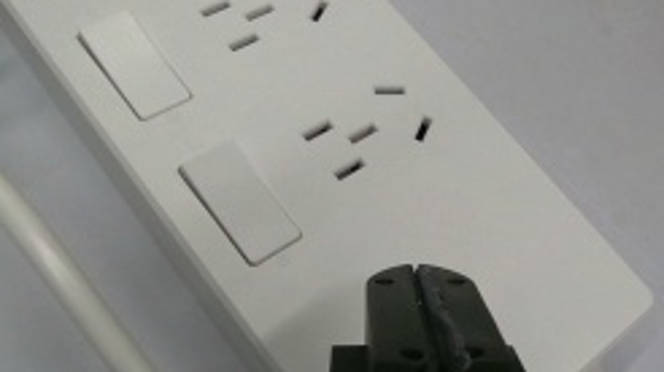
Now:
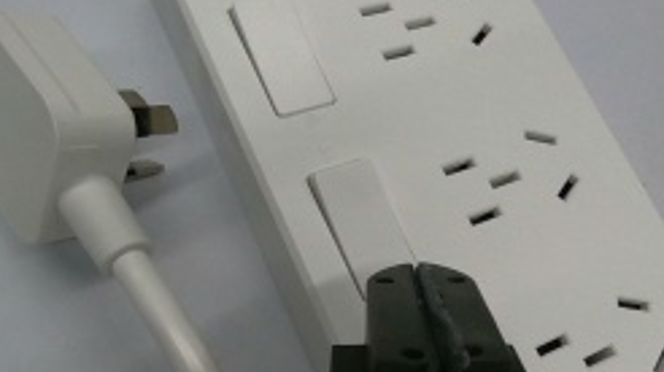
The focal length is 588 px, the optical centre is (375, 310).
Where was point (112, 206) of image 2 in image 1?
out of view
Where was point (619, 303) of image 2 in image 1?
[377, 93]
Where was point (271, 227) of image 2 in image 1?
[57, 85]
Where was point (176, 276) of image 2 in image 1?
out of view
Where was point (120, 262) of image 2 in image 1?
out of view
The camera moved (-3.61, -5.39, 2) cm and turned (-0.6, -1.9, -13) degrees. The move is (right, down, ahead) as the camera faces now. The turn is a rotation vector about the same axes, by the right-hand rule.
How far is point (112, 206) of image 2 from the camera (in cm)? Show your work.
Match in image 1: out of view, so can't triangulate
Depth by eye ≈ 10.8 cm
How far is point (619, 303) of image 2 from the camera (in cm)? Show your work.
Match in image 1: (377, 93)
Lens distortion: small
Without the rotation = (377, 93) rotated by (0.6, 1.9, 13) degrees = (446, 94)
Disparity in y = 94 − 303 = -209 px
Pixels from centre = 94 − 310 = -216 px
Depth = (focal length × move down − pixels from centre × move ahead) / disparity = (588 × (-5.39) − (-216) × 2) / (-209) = (-3169.32 − (-432)) / (-209) = -2737.32 / (-209) = 13.1 cm
